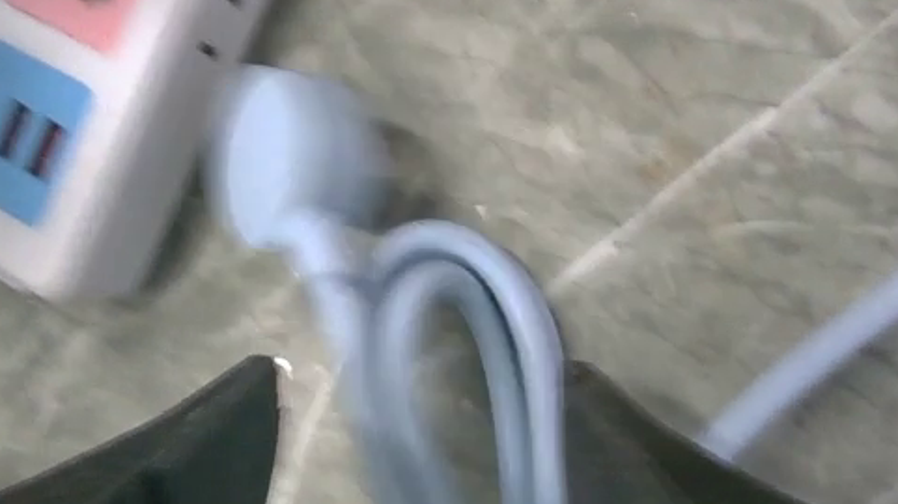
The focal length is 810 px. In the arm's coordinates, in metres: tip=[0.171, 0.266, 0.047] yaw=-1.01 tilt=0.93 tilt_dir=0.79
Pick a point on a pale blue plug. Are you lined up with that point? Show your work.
Pale blue plug: at (290, 165)
Where the gripper would land if it went straight down: (474, 359)
Error right in the picture ≈ -0.024 m
Error up in the picture ≈ 0.040 m
Picture right, in the arm's axes = (cos(yaw), sin(yaw)) = (cos(-1.01), sin(-1.01)) = (0.532, -0.847)
Picture up, in the arm's axes = (-sin(yaw), cos(yaw)) = (0.847, 0.532)
Move = error right * picture right + error up * picture up = -0.024 * (0.532, -0.847) + 0.040 * (0.847, 0.532) = (0.021, 0.042) m
Target = tip + move = (0.171, 0.266) + (0.021, 0.042) = (0.192, 0.308) m
Length of the move = sqrt(0.021^2 + 0.042^2) = 0.047 m
Lined up (within 0.02 m)? 0.047 >= 0.02, so no
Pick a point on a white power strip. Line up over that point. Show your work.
White power strip: at (64, 0)
Where the gripper would land if it went straight down: (474, 359)
Error right in the picture ≈ -0.084 m
Error up in the picture ≈ 0.081 m
Picture right, in the arm's axes = (cos(yaw), sin(yaw)) = (cos(-1.01), sin(-1.01)) = (0.532, -0.847)
Picture up, in the arm's axes = (-sin(yaw), cos(yaw)) = (0.847, 0.532)
Move = error right * picture right + error up * picture up = -0.084 * (0.532, -0.847) + 0.081 * (0.847, 0.532) = (0.024, 0.114) m
Target = tip + move = (0.171, 0.266) + (0.024, 0.114) = (0.195, 0.380) m
Length of the move = sqrt(0.024^2 + 0.114^2) = 0.116 m
Lined up to begin with (within 0.02 m)? 0.116 >= 0.02, so no
